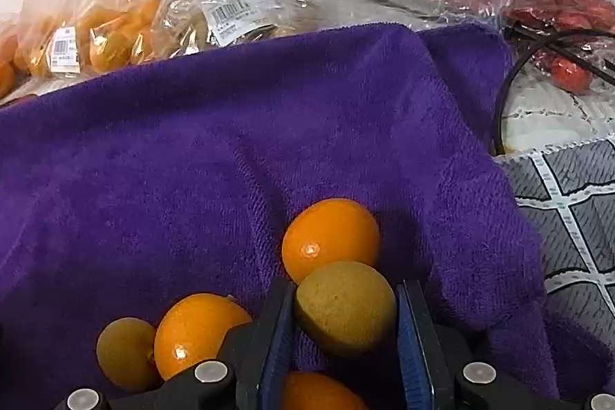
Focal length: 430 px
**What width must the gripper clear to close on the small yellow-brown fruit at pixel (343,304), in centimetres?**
2.6 centimetres

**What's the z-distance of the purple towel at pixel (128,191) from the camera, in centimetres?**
19.1 centimetres

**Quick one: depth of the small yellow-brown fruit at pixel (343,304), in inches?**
4.1 inches

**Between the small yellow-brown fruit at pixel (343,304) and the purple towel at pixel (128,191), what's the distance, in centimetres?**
13.9 centimetres

